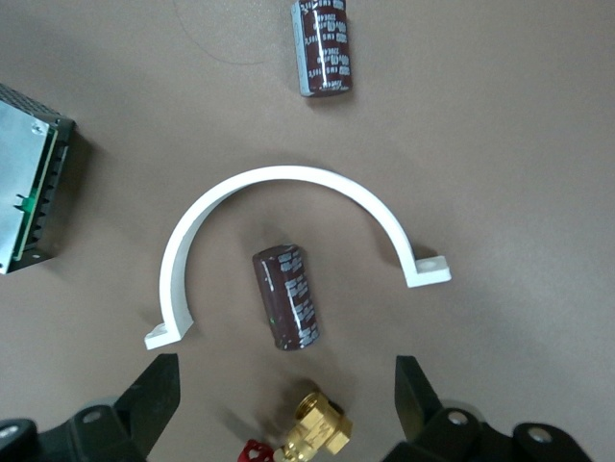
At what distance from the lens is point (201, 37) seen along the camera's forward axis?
0.221 meters

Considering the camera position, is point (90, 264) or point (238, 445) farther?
point (238, 445)

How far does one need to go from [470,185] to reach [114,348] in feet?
0.888

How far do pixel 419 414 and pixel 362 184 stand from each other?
0.146m

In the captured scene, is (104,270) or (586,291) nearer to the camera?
(586,291)

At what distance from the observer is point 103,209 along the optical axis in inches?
9.81

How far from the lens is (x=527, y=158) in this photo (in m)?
0.221

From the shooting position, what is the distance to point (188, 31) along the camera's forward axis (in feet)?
0.726

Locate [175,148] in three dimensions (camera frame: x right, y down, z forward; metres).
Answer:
(-0.086, -0.055, 0.237)

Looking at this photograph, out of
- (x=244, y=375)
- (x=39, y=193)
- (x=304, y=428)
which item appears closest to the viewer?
(x=39, y=193)

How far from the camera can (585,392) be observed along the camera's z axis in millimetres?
248

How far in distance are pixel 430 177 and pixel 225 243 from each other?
0.452 feet

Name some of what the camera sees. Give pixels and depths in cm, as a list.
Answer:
- dark capacitor (286,296): 22.3 cm
- white arc-shaped clamp (288,173): 21.3 cm

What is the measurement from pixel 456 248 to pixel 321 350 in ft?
0.373

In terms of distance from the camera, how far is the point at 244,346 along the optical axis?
0.263 m

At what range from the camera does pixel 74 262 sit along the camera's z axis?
259mm

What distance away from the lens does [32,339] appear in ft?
0.903

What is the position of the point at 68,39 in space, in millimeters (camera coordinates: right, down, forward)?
(-149, -120, 228)
